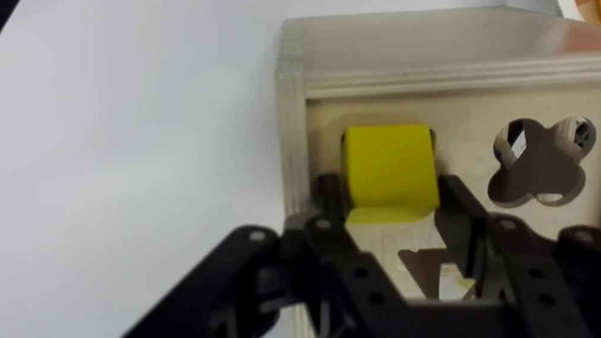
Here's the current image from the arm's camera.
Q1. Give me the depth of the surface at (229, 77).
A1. about 28.2 centimetres

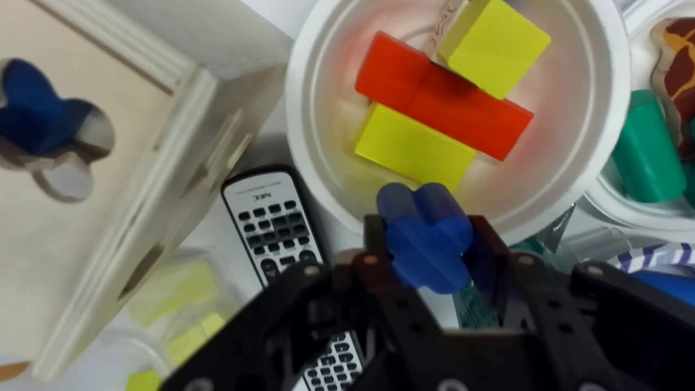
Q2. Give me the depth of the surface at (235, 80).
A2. about 11.3 centimetres

